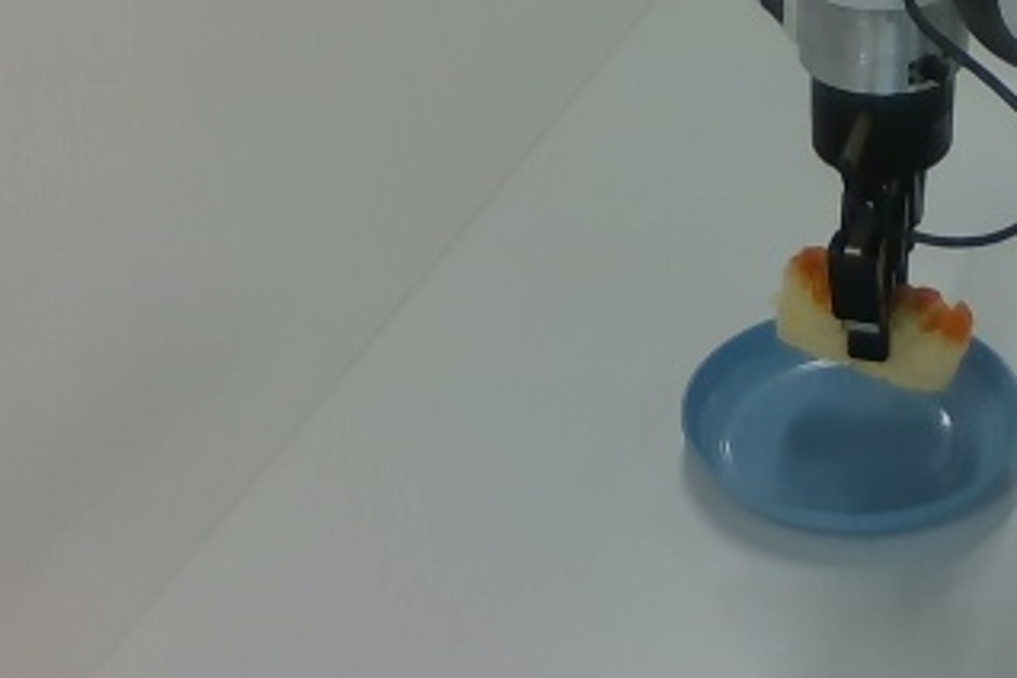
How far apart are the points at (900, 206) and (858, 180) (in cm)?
3.6
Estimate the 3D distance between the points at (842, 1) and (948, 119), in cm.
9.9
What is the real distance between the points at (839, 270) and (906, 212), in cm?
5.3
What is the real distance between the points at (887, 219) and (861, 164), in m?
0.04
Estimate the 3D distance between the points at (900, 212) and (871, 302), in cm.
5.1
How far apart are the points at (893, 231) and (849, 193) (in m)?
0.04
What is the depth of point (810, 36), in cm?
96.4
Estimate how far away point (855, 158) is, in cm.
99.4
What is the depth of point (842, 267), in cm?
100.2
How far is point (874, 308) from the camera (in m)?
1.02
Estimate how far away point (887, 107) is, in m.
0.97
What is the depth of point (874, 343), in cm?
106.5
